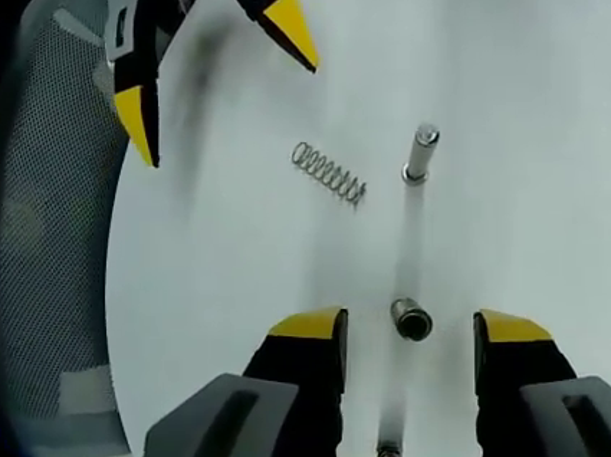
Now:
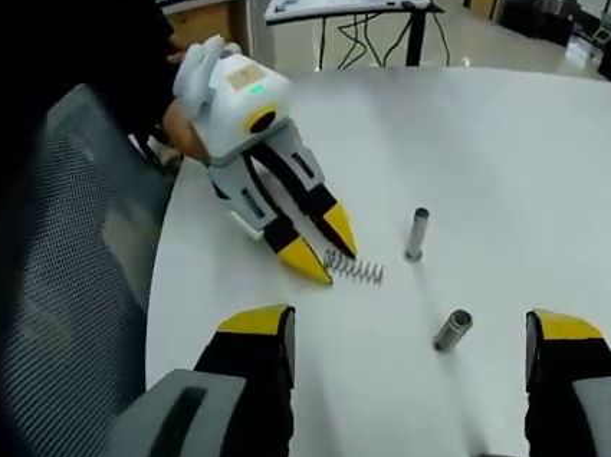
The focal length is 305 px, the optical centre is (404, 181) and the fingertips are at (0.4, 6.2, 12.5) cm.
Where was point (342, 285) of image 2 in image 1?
[309, 193]
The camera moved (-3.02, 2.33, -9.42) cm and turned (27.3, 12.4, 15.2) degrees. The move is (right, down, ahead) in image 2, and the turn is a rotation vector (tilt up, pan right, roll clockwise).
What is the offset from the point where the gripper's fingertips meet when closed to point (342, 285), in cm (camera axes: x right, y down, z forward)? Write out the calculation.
Same point in image 1: (309, 193)
Lens distortion: small
Corrected for the turn = (309, 193) rotated by (-27.3, -12.4, -15.2) degrees = (235, 409)
Shift in y = 409 − 285 = 124 px
Pixels from centre = 409 − 181 = 228 px
Depth = (focal length × move down − pixels from centre × move ahead) / shift = (305 × 2.33 − 228 × (-9.42)) / 124 = (710.65 − (-2147.76)) / 124 = 2858.41 / 124 = 23.1 cm
Right of the camera ≈ -4.9 cm
Down from the camera ≈ 8.3 cm
From the fingertips = (right, down, depth) − fingertips = (-4.9, 8.3, 23.1) − (0.4, 6.2, 12.5) = (-5.3, 2.1, 10.6) cm
Between the fingers? no
